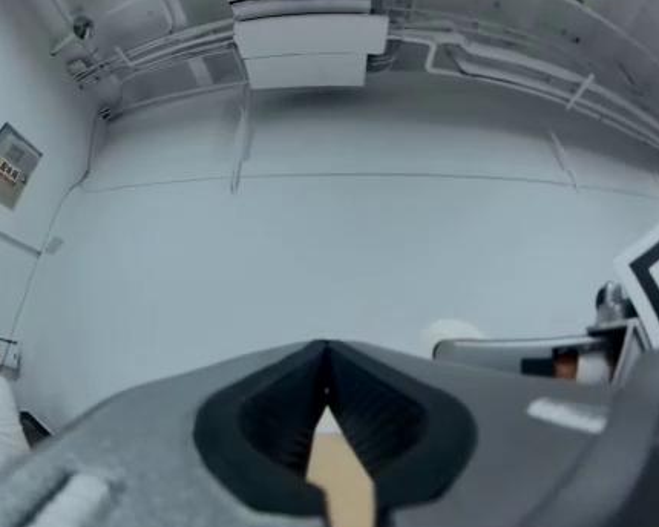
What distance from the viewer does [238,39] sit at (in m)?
0.891

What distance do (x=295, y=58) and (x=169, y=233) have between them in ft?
4.238

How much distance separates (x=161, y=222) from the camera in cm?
115.9

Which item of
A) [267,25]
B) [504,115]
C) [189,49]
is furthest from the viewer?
[504,115]

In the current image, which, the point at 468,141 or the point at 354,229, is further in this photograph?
the point at 468,141

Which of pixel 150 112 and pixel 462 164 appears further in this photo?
pixel 150 112

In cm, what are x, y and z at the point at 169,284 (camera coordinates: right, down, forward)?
(-83.1, 13.1, 106.1)

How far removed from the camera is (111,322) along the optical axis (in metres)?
0.983

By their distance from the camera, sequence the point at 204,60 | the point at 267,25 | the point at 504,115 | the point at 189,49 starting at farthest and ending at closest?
the point at 504,115
the point at 204,60
the point at 189,49
the point at 267,25

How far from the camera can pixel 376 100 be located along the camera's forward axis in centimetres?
145.4

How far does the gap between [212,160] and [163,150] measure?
0.477 m

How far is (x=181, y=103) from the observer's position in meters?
1.442

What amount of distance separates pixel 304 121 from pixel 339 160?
459 millimetres

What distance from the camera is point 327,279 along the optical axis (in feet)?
3.545

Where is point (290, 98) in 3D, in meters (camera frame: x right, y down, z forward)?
(-0.286, -1.250, 1.472)

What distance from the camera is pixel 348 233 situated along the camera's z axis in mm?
1142

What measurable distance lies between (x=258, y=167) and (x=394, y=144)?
872mm

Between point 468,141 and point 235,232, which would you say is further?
point 468,141

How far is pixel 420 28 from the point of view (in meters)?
0.910

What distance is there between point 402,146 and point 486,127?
77.0cm

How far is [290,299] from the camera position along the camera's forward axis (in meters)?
1.054

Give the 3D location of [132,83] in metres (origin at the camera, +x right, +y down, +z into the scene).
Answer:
(-1.667, -1.474, 1.192)

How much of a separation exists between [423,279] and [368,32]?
1.364 meters
